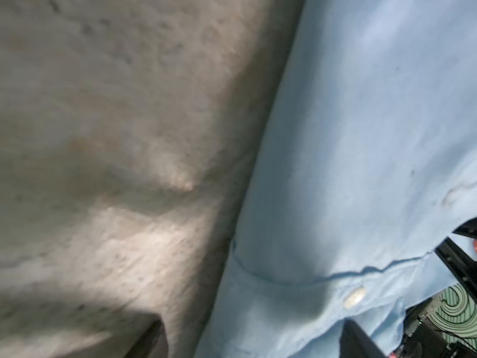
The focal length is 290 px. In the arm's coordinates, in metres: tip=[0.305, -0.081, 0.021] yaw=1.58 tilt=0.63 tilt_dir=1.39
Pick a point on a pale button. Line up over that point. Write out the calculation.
Pale button: at (355, 297)
Going straight down, the gripper lands at: (249, 333)
Offset right in the picture ≈ 0.040 m
Offset up in the picture ≈ -0.003 m
Picture right, in the arm's axes = (cos(yaw), sin(yaw)) = (cos(1.58), sin(1.58)) = (-0.009, 1.000)
Picture up, in the arm's axes = (-sin(yaw), cos(yaw)) = (-1.000, -0.009)
Move = offset right × picture right + offset up × picture up = 0.040 × (-0.009, 1.000) + (-0.003) × (-1.000, -0.009) = (0.003, 0.040) m
Goal = tip + move = (0.305, -0.081) + (0.003, 0.040) = (0.308, -0.041) m
Length of the move = √(0.003² + 0.040²) = 0.040 m
Lined up already (within 0.02 m)? 0.040 ≥ 0.02, so no
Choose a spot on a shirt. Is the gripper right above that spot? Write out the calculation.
Shirt: at (404, 102)
Going straight down, the gripper lands at: (249, 333)
Offset right in the picture ≈ 0.037 m
Offset up in the picture ≈ 0.069 m
Picture right, in the arm's axes = (cos(yaw), sin(yaw)) = (cos(1.58), sin(1.58)) = (-0.009, 1.000)
Picture up, in the arm's axes = (-sin(yaw), cos(yaw)) = (-1.000, -0.009)
Move = offset right × picture right + offset up × picture up = 0.037 × (-0.009, 1.000) + 0.069 × (-1.000, -0.009) = (-0.069, 0.036) m
Goal = tip + move = (0.305, -0.081) + (-0.069, 0.036) = (0.236, -0.045) m
Length of the move = √((-0.069)² + 0.036²) = 0.078 m
Lined up (within 0.02 m)? 0.078 ≥ 0.02, so no
